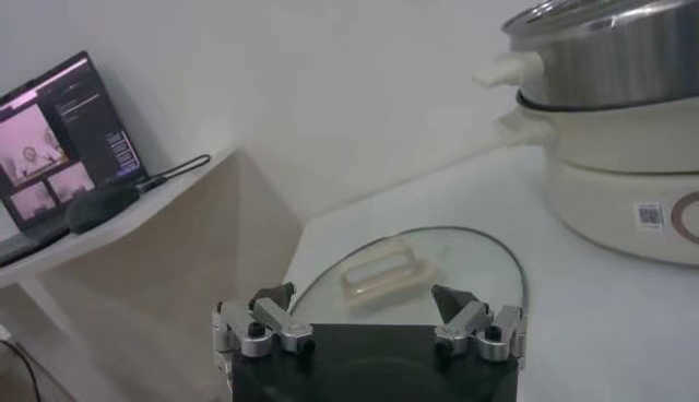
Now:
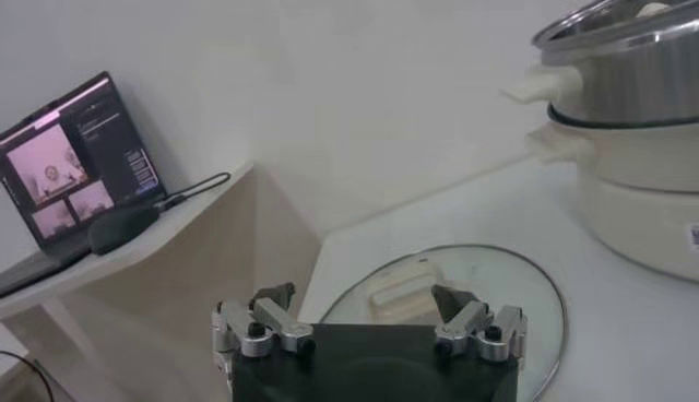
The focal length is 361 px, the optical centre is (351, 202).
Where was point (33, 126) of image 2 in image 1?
[10, 105]
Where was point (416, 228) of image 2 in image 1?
[395, 212]
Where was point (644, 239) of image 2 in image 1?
[600, 219]
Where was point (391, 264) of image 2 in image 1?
[368, 246]
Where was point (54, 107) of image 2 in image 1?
[31, 87]
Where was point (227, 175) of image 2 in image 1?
[208, 157]
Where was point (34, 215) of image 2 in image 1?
[12, 197]
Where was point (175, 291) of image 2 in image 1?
[158, 274]
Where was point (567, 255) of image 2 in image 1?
[533, 236]
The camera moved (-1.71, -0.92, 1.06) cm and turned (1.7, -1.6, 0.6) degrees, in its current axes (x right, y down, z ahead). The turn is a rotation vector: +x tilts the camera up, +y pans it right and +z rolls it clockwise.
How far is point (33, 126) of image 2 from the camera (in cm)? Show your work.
In image 1: (10, 105)
Lens distortion: small
Without the rotation = (10, 105) rotated by (-1.7, 1.6, -0.6) degrees = (30, 122)
Shift in y = 122 − 126 = -4 px, too small to triangulate
Depth by eye ≈ 69.4 cm
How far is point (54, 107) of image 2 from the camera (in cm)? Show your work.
In image 1: (31, 87)
Lens distortion: small
Without the rotation = (31, 87) rotated by (-1.7, 1.6, -0.6) degrees = (50, 104)
Shift in x = 50 − 54 = -4 px, too small to triangulate
Depth by eye ≈ 67.7 cm
